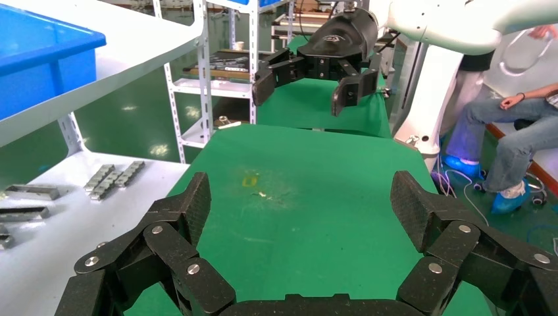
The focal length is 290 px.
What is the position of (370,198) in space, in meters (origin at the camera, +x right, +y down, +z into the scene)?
(0.207, 0.084, 0.654)

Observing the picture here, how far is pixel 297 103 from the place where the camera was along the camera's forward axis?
4.882ft

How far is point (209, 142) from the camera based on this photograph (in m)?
0.825

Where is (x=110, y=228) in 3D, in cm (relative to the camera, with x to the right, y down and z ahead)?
(-41.3, 16.5, 69.6)

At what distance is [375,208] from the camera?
0.626 m

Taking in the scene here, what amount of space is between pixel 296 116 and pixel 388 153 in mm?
759

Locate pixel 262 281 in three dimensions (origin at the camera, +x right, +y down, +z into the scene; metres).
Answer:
(-0.028, 0.193, 0.459)

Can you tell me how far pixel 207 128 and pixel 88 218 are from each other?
392 mm

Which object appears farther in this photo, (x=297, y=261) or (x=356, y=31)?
(x=297, y=261)

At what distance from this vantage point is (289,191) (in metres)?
0.656

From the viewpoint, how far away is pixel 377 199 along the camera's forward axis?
0.653 metres

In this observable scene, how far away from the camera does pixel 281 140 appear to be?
85.9 cm

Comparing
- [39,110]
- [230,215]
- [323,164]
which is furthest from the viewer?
[323,164]

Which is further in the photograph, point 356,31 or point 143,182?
point 143,182

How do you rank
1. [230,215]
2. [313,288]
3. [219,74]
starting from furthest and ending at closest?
[219,74], [230,215], [313,288]

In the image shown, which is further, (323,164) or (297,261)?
(323,164)

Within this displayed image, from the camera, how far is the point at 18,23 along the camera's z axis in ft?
1.275

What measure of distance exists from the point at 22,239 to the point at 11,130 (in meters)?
0.532

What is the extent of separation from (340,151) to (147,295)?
0.590 metres

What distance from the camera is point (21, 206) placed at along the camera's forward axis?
0.732 metres

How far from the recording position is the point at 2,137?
0.283 metres

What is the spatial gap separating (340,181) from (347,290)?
0.978 feet
